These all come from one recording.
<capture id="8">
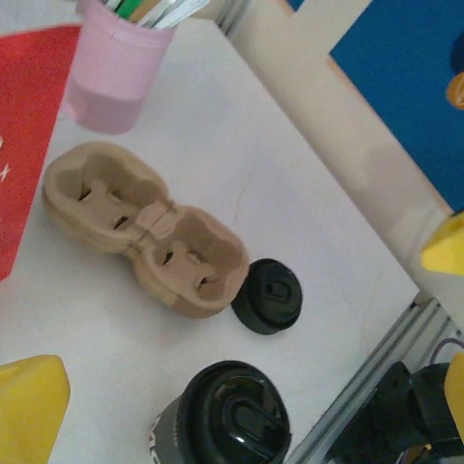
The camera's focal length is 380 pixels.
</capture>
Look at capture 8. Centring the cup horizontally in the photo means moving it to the right.
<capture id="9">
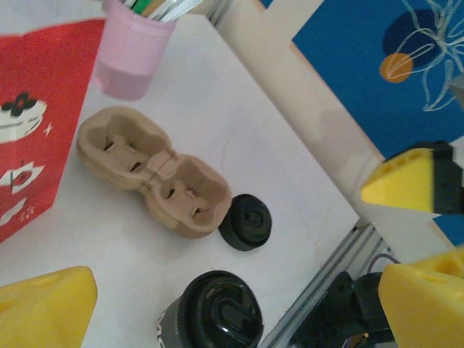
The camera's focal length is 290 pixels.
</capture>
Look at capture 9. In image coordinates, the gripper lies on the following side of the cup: right.
